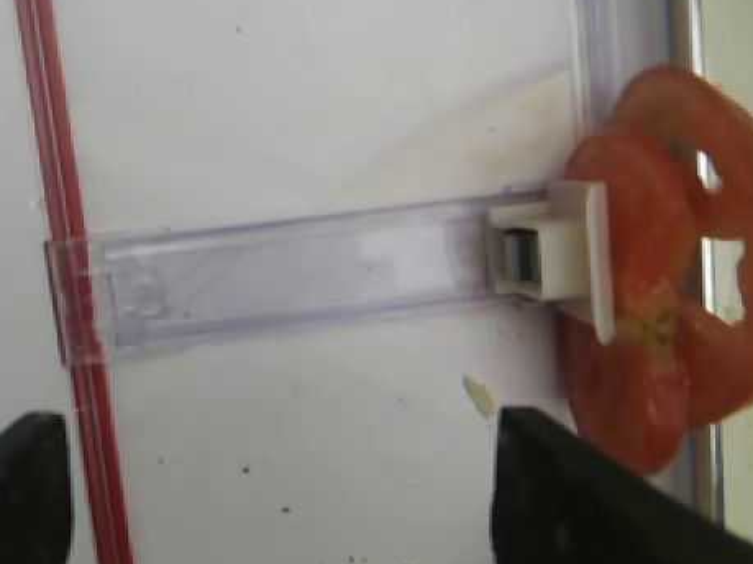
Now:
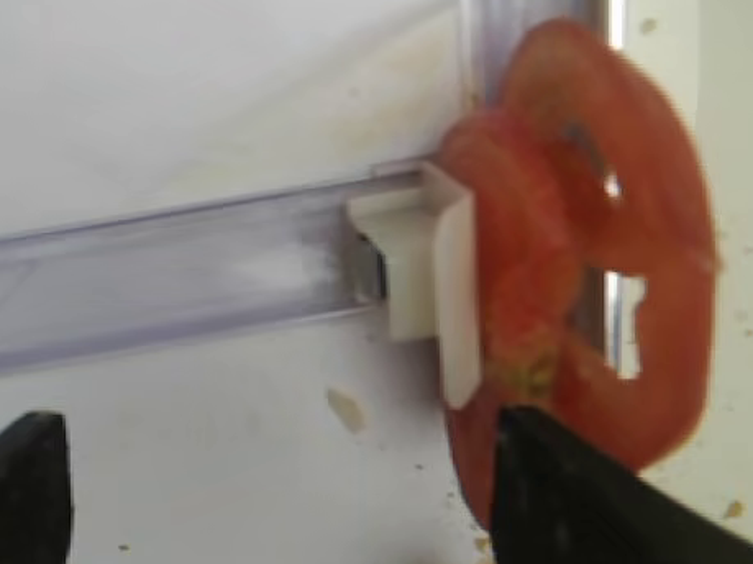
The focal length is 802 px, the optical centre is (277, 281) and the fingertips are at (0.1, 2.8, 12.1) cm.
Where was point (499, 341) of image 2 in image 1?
[630, 299]
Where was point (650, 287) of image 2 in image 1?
[748, 246]
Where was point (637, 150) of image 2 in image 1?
[731, 142]
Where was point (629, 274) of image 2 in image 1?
[730, 238]
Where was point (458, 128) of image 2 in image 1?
[583, 144]
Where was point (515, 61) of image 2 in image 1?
[624, 100]
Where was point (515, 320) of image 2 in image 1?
[645, 279]
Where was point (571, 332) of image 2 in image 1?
[682, 294]
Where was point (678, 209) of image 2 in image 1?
out of view
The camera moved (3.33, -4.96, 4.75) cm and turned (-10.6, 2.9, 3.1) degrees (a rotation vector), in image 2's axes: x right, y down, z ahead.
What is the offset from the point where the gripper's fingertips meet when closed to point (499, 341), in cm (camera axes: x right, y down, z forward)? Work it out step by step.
Same point in image 1: (630, 299)
Lens distortion: small
Corrected for the turn = (630, 299) rotated by (10.6, -2.9, -3.1) degrees = (584, 133)
Disparity in y = 133 - 341 = -208 px
Pixels from centre = 133 - 281 = -148 px
Depth = (focal length * move down - pixels from centre * move ahead) / disparity = (802 * (-4.96) - (-148) * 4.75) / (-208) = (-3977.92 - (-703)) / (-208) = -3274.92 / (-208) = 15.7 cm
Right of the camera = (x - centre x) * depth / focal length = (499 - 277) * 15.7 / 802 = 4.3 cm
Down from the camera = (y - centre y) * depth / focal length = (341 - 281) * 15.7 / 802 = 1.2 cm
Offset = (right, down, depth) - fingertips = (4.3, 1.2, 15.7) - (0.1, 2.8, 12.1) = (4.2, -1.6, 3.6) cm
Between the fingers? no
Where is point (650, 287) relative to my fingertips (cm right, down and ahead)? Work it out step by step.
Same point in image 1: (748, 246)
Lens distortion: small
Corrected for the turn = (748, 246) rotated by (10.6, -2.9, -3.1) degrees = (701, 73)
Disparity in y = 73 - 287 = -214 px
Pixels from centre = 73 - 281 = -208 px
Depth = (focal length * move down - pixels from centre * move ahead) / disparity = (802 * (-4.96) - (-208) * 4.75) / (-214) = (-3977.92 - (-988)) / (-214) = -2989.92 / (-214) = 14.0 cm
Right of the camera = (x - centre x) * depth / focal length = (650 - 277) * 14.0 / 802 = 6.5 cm
Down from the camera = (y - centre y) * depth / focal length = (287 - 281) * 14.0 / 802 = 0.1 cm
Offset = (right, down, depth) - fingertips = (6.5, 0.1, 14.0) - (0.1, 2.8, 12.1) = (6.4, -2.7, 1.9) cm
Between the fingers? no
